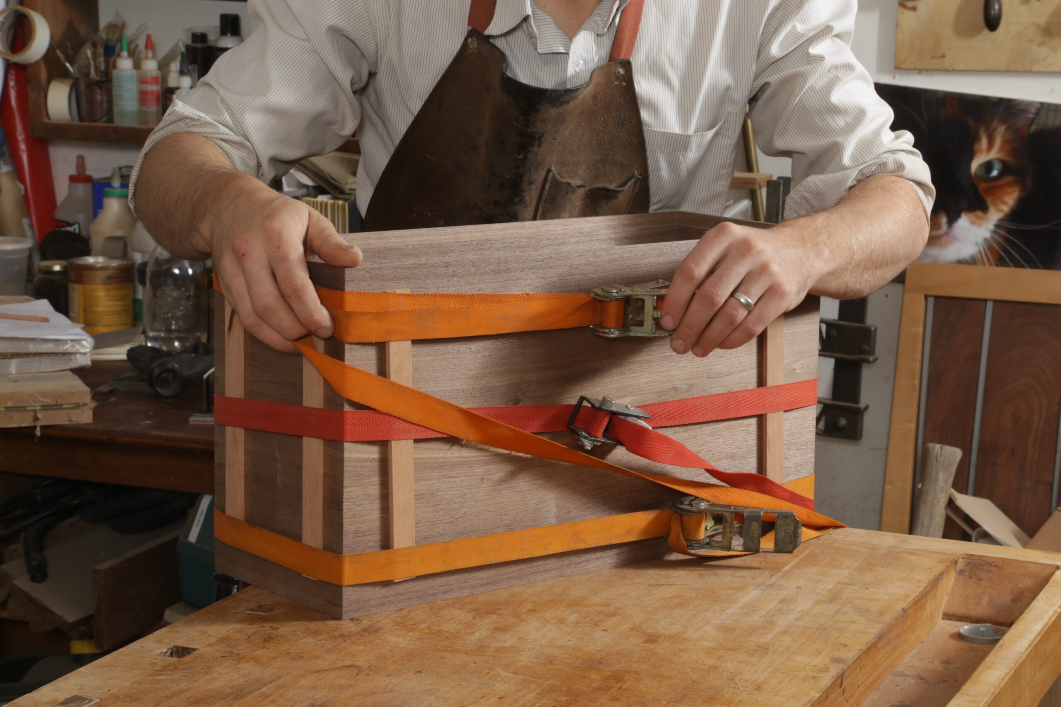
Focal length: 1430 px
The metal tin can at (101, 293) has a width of 0.1 meters.
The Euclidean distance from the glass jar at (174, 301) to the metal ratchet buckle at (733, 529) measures 1.1 meters.
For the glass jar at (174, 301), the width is 0.1 meters.
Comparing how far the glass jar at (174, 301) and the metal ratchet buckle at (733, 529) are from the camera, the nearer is the metal ratchet buckle.
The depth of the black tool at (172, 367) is 1.8 meters.
